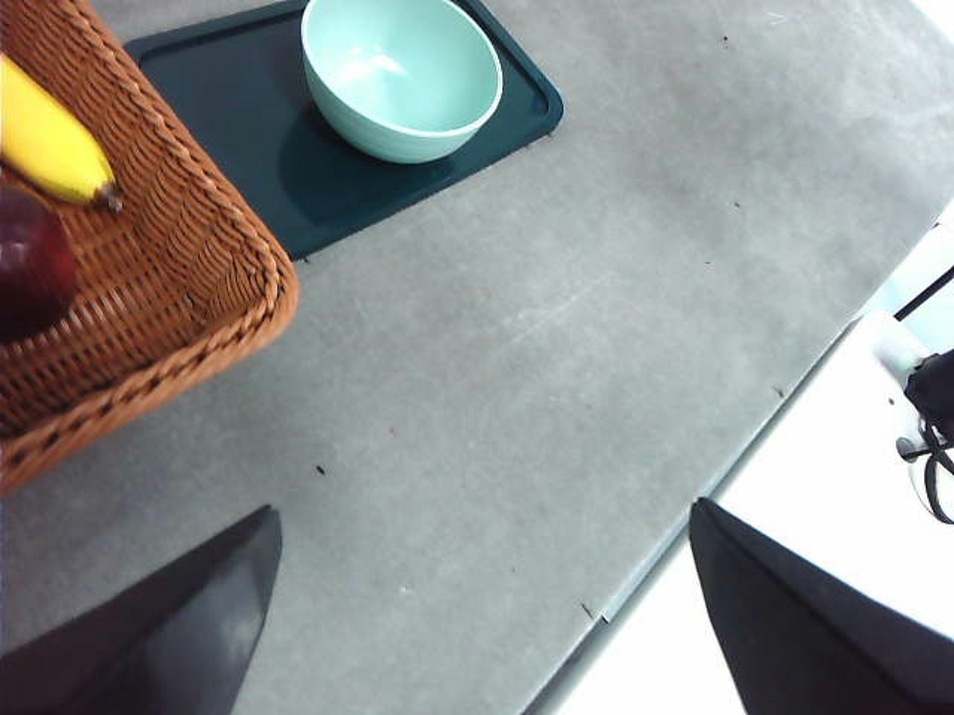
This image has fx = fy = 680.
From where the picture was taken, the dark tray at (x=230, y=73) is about 41.8 cm away.
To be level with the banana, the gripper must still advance 21.8 cm.
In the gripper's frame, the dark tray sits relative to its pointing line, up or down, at 8.9 cm up.
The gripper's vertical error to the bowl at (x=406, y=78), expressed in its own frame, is 8.8 cm up.
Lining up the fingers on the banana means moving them 20.2 cm to the left and 5.5 cm up.
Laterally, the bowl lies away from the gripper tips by 5.7 cm to the left.
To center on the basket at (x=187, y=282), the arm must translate left.
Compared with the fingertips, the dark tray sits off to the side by 16.0 cm to the left.
